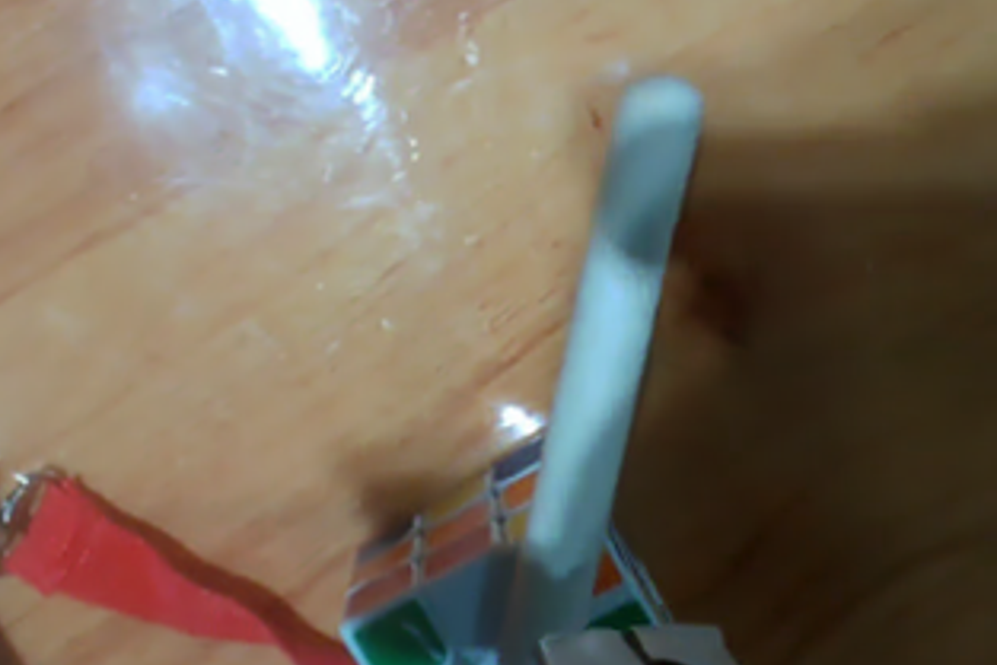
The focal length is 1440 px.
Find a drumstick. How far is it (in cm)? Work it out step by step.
Position in the image: (654, 147)
Edges: (561, 377), (635, 394)
Apparent span = √((635 − 561)² + (394 − 377)²) = 76 px
Actual span ≈ 1.3 cm
Distance = focal length × actual span / apparent span = 1440 × 1.3 / 76 = 24.6 cm
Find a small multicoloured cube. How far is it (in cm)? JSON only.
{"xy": [428, 596], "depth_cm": 27.6}
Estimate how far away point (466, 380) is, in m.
0.32
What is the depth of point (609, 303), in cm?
25.2
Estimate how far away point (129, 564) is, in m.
0.33
